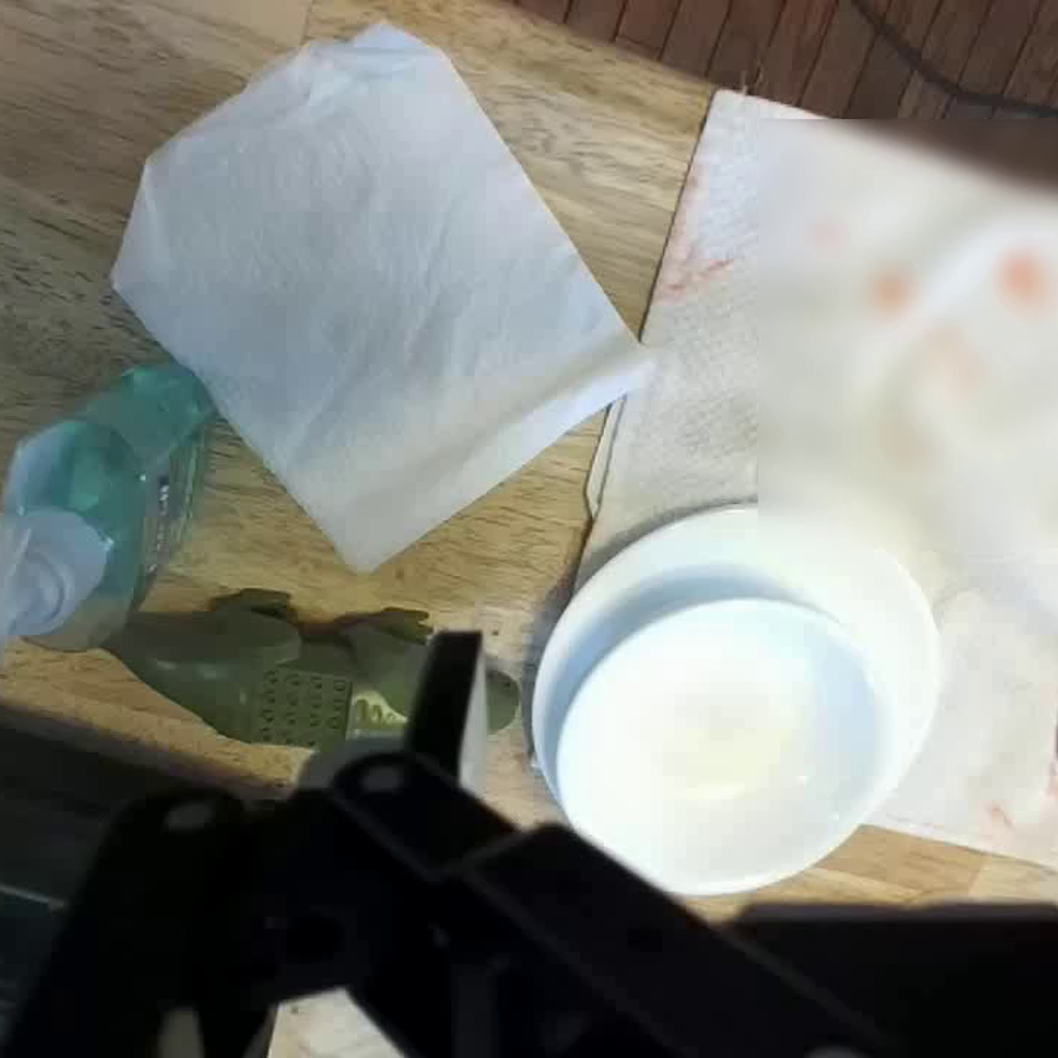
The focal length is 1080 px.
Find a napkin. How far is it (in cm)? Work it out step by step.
Pixel: (350, 274)
Opposite edges: (230, 100), (497, 481)
Size in the image = sqrt((497 - 230)^2 + (481 - 100)^2) = 465 px
Real size ≈ 16.4 cm
Depth = focal length * real size / size in the image = 1080 * 16.4 / 465 = 38.1 cm
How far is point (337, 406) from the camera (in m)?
0.41
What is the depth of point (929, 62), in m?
1.28
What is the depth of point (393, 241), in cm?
39.1
